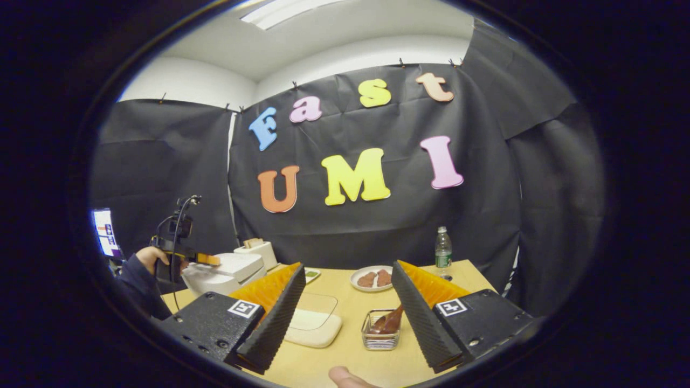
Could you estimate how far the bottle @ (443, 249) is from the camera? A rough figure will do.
20 inches
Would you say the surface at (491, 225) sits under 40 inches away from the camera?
yes
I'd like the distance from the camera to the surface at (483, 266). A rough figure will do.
25 inches
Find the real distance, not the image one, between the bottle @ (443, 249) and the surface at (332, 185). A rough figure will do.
26 inches
